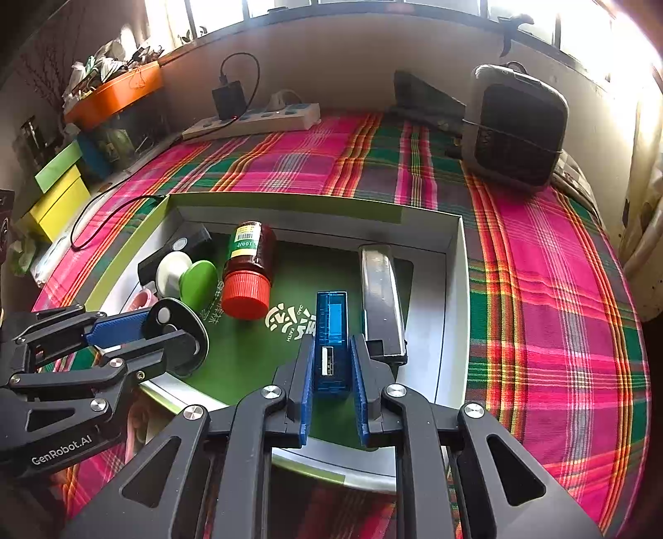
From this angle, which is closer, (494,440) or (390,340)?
(494,440)

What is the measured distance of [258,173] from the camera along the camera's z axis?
25.7 centimetres

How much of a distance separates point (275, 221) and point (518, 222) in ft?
0.714

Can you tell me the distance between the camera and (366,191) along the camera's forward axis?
0.220 m

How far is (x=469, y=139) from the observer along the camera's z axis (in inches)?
8.29

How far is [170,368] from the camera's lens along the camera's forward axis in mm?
111

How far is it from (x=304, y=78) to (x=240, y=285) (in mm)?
420

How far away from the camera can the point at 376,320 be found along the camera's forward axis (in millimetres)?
130

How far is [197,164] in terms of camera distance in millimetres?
305

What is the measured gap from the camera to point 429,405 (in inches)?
2.75

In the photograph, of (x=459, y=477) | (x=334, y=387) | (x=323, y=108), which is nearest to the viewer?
(x=459, y=477)

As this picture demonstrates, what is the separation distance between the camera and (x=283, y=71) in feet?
1.128

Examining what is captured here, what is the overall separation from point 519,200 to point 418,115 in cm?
22.4

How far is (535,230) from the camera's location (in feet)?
0.592

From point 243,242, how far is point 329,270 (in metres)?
0.058

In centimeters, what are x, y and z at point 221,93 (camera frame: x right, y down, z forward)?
(-18.2, -30.9, 31.5)

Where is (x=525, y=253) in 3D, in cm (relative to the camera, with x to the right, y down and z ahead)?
(16.2, -2.0, 16.4)

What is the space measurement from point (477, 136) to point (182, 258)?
28.6cm

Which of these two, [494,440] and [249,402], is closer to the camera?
[494,440]

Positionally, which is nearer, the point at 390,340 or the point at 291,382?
the point at 291,382

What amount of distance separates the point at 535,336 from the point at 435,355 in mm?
78

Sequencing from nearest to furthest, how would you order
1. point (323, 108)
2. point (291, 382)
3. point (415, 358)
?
point (291, 382), point (415, 358), point (323, 108)

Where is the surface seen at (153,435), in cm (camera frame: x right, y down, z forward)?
(-9.1, 8.1, 8.8)
